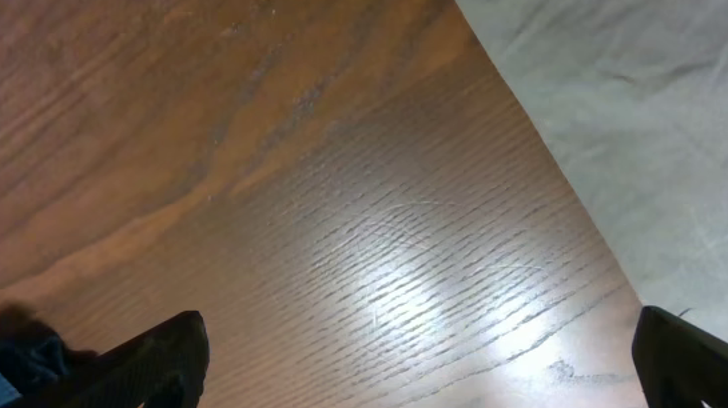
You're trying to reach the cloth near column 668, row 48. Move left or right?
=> right
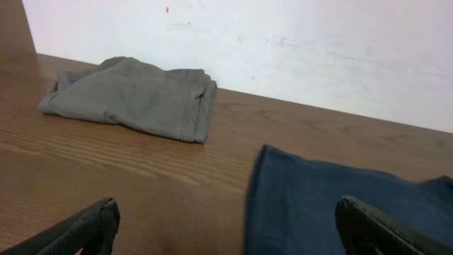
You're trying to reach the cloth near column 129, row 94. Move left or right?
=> left
